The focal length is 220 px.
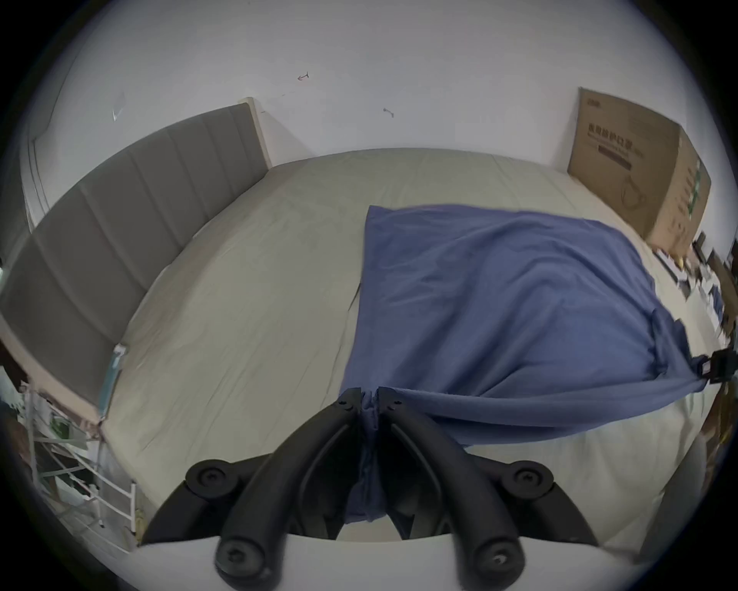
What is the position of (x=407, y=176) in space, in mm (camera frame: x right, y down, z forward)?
(100, -320, 520)

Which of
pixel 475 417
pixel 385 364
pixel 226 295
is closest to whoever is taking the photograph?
pixel 475 417

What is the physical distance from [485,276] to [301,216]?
0.36 meters

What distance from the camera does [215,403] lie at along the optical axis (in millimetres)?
182

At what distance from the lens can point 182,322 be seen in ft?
0.87

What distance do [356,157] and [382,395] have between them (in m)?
0.84

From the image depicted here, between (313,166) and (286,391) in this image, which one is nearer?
(286,391)

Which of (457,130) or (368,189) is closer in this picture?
(368,189)

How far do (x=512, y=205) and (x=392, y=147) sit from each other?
641mm

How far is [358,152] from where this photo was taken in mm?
787

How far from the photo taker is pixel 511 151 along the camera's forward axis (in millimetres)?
709

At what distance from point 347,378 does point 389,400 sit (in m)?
0.11

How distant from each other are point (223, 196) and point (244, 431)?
73.4cm

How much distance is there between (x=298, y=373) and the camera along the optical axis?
0.20 m

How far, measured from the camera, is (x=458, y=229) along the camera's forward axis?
299mm

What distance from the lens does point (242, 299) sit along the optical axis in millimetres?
282

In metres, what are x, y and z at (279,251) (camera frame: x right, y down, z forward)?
(-0.152, -0.076, 0.346)

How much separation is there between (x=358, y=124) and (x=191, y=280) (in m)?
0.85

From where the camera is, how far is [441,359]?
0.18m

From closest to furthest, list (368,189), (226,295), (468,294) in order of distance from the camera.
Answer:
(468,294) → (226,295) → (368,189)

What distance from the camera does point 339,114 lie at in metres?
0.70

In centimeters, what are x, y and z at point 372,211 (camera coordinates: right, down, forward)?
(0.5, -15.6, 38.4)

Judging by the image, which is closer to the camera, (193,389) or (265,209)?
(193,389)
